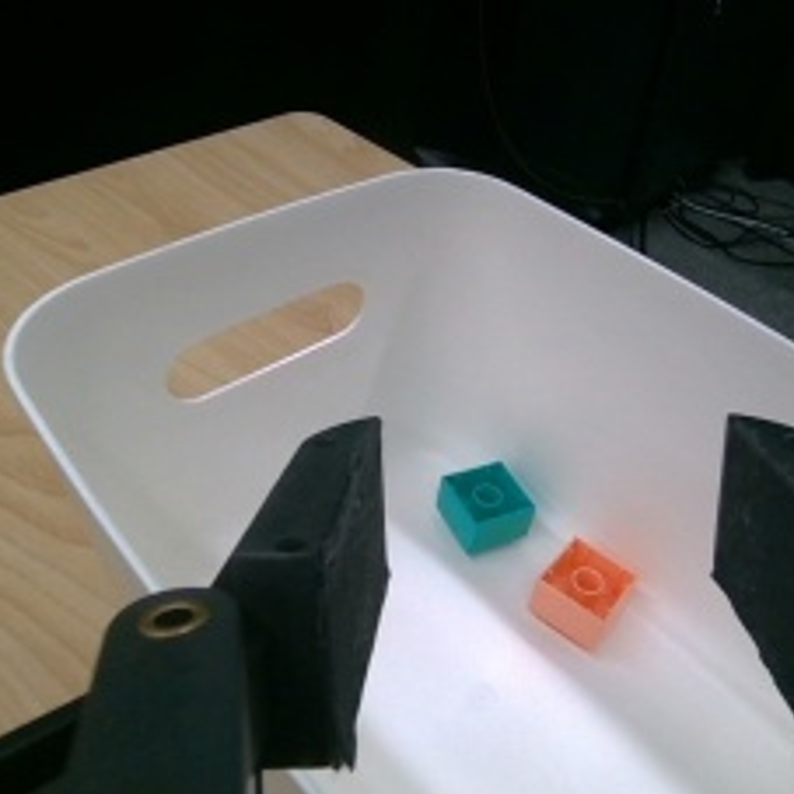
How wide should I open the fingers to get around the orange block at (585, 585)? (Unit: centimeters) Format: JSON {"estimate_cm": 3.0}
